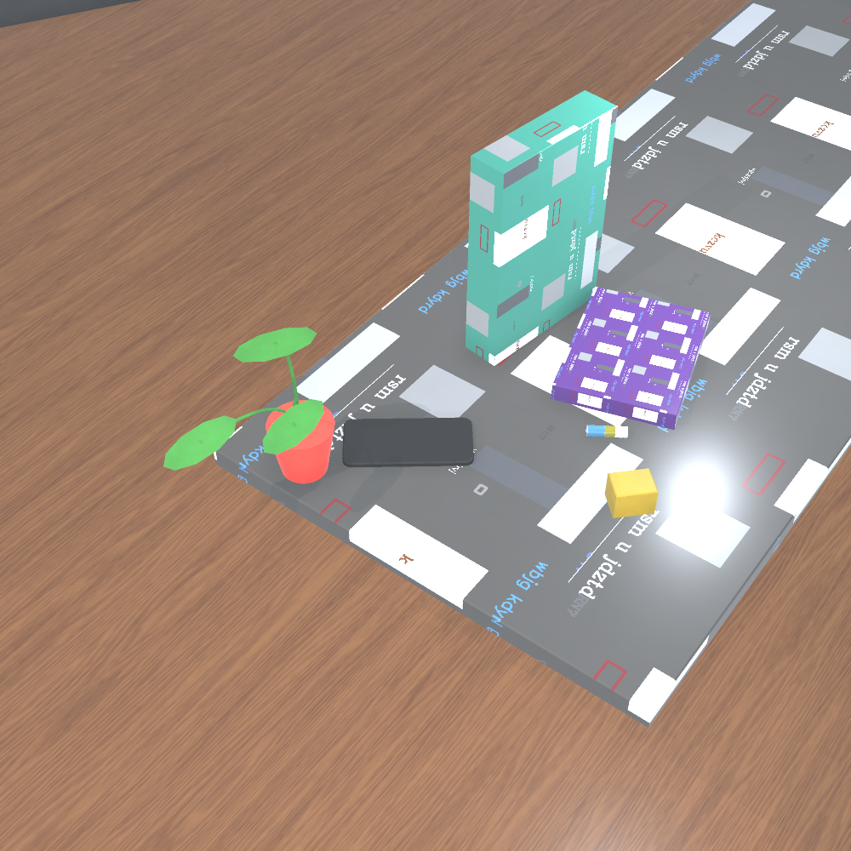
The block at (x=631, y=493) measures 0.06 meters across.
A straight line from the box at (x=536, y=224) to the block at (x=631, y=493) would be 0.35 meters long.
In this image, the depth of the block at (x=631, y=493) is roughly 1.44 meters.
The physical length of the phone comes to roughly 0.16 meters.
